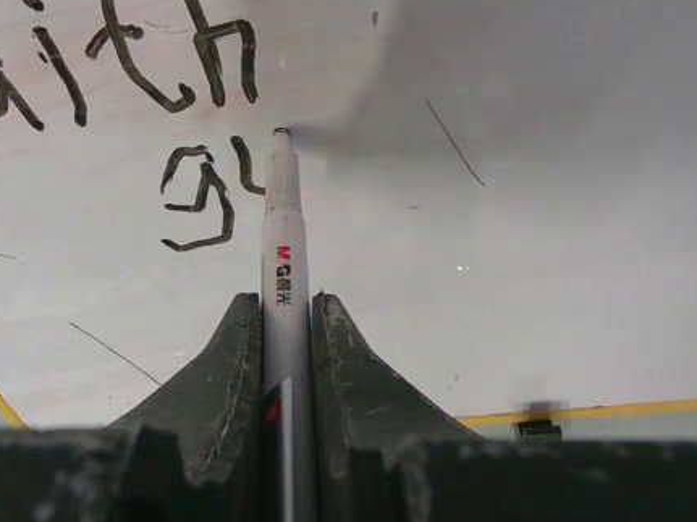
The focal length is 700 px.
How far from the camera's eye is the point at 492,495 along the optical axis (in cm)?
3.4

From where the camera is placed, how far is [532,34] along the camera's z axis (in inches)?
6.16

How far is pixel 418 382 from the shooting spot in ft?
0.842

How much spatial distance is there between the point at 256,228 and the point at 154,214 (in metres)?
0.029

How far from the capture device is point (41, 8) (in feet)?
0.486

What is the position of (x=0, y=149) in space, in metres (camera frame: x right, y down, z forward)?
(-0.092, -0.030, 0.176)

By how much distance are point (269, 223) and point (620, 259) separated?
0.116 metres

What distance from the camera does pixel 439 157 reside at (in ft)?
0.596

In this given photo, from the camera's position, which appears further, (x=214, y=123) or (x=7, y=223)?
(x=7, y=223)

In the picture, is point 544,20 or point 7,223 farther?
point 7,223

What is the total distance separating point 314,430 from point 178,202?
0.341 ft

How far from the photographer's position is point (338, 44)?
6.18 inches

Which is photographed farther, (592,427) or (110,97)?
(592,427)

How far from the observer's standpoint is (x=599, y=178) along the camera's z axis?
0.188 m

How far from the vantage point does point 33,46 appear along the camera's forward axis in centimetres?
15.5

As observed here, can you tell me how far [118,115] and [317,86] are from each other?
5.1cm

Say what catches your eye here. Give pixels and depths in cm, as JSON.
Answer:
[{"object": "white marker", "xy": [280, 244], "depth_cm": 14.1}]

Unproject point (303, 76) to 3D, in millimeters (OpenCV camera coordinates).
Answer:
(-11, -44, 163)
